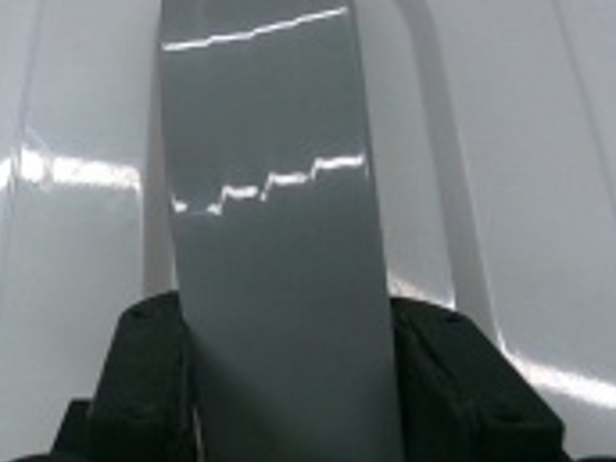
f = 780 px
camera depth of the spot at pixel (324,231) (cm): 11.1
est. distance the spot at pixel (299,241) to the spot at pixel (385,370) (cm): 2.2
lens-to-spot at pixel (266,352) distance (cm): 11.2
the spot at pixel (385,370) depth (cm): 11.0
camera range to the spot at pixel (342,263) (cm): 11.0
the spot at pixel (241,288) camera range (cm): 11.2
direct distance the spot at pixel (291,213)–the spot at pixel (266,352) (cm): 2.0
